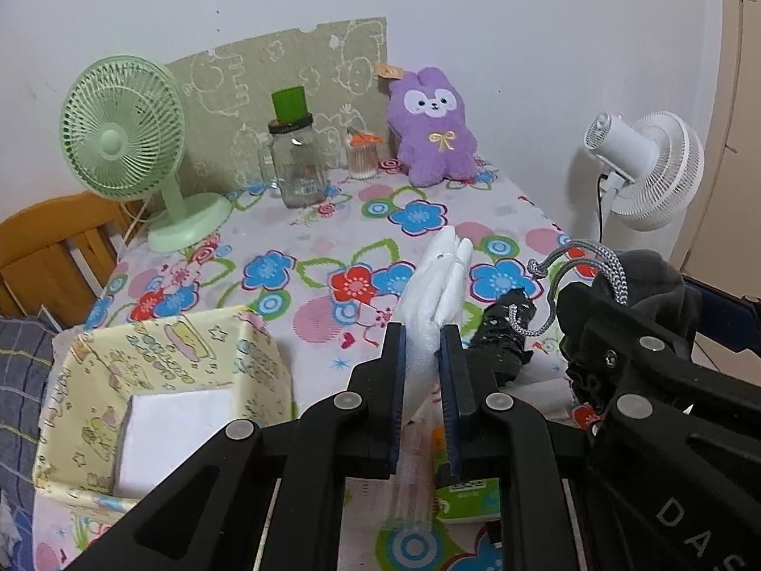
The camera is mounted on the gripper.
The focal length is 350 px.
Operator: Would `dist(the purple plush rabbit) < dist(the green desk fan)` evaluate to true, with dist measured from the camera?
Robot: No.
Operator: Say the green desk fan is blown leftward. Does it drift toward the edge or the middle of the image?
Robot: The edge.
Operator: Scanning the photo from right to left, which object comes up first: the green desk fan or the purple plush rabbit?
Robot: The purple plush rabbit.
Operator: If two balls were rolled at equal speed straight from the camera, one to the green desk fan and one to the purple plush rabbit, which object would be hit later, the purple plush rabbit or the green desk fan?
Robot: The purple plush rabbit.
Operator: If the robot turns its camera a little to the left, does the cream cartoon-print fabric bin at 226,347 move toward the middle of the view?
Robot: Yes.
